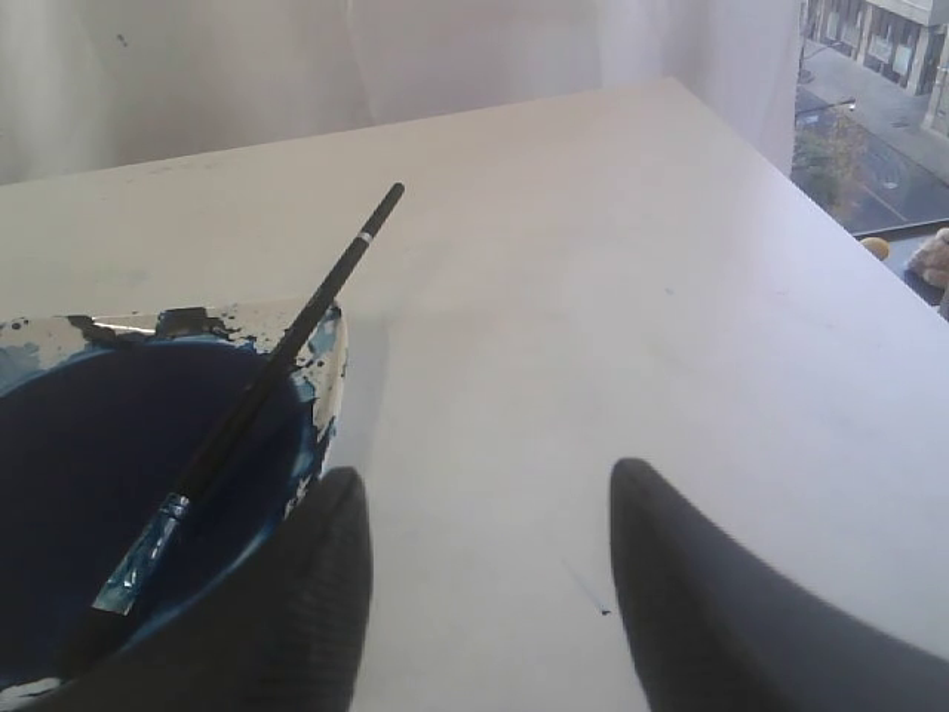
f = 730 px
<question>lateral delta fingertips to the brush at (x=245, y=401)
(in centimetres)</question>
<answer>Close to 11.6 cm to the left.</answer>
<question>How far forward, along the gripper's axis, is the brush at (x=245, y=401) from the tips of the jaws? (in centimetres)</question>
<answer>24.1 cm.</answer>
